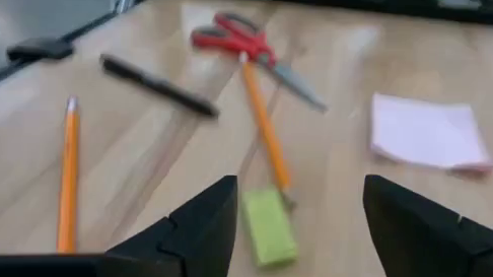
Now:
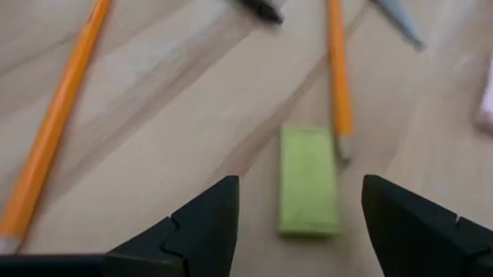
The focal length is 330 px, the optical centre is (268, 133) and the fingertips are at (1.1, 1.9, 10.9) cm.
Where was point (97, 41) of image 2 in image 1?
[78, 161]
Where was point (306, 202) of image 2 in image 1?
[272, 239]
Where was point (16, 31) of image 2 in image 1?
[5, 170]
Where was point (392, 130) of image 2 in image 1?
[318, 176]
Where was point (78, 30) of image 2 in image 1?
[60, 156]
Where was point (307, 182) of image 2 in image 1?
[269, 227]
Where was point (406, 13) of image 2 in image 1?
[307, 86]
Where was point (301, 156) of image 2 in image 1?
[259, 211]
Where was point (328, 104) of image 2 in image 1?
[269, 169]
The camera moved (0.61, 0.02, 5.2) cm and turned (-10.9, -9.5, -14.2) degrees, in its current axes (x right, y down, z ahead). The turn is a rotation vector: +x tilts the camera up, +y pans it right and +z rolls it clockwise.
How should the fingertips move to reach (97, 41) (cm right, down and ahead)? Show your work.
In image 1: (78, 161)
Lens distortion: small
With the camera's turn undone = (78, 161) rotated by (10.9, 9.5, 14.2) degrees = (149, 61)
Parallax in x = 149 − 97 = 52 px
Pixels from centre = 149 − 268 = -119 px
Depth = (focal length × move right − pixels from centre × move ahead) ÷ parallax = (330 × 0.61 − (-119) × 5.2) ÷ 52 = (201.3 − (-618.8)) ÷ 52 = 820.1 ÷ 52 = 15.8 cm
Right of the camera = (x − centre x) × depth ÷ focal length = (97 − 268) × 15.8 ÷ 330 = -8.2 cm
Down from the camera = (y − centre y) × depth ÷ focal length = (41 − 133) × 15.8 ÷ 330 = -4.4 cm
From the fingertips = (right, down, depth) − fingertips = (-8.2, -4.4, 15.8) − (1.1, 1.9, 10.9) = (-9.3, -6.3, 4.9) cm
Between the fingers? no
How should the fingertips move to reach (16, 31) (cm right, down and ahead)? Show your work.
In image 1: (5, 170)
Lens distortion: small
With the camera's turn undone = (5, 170) rotated by (10.9, 9.5, 14.2) degrees = (88, 54)
Parallax in x = 88 − 16 = 72 px
Pixels from centre = 88 − 268 = -180 px
Depth = (focal length × move right − pixels from centre × move ahead) ÷ parallax = (330 × 0.61 − (-180) × 5.2) ÷ 72 = (201.3 − (-936)) ÷ 72 = 1137.3 ÷ 72 = 15.8 cm
Right of the camera = (x − centre x) × depth ÷ focal length = (16 − 268) × 15.8 ÷ 330 = -12.1 cm
Down from the camera = (y − centre y) × depth ÷ focal length = (31 − 133) × 15.8 ÷ 330 = -4.9 cm
From the fingertips = (right, down, depth) − fingertips = (-12.1, -4.9, 15.8) − (1.1, 1.9, 10.9) = (-13.2, -6.8, 4.9) cm
Between the fingers? no
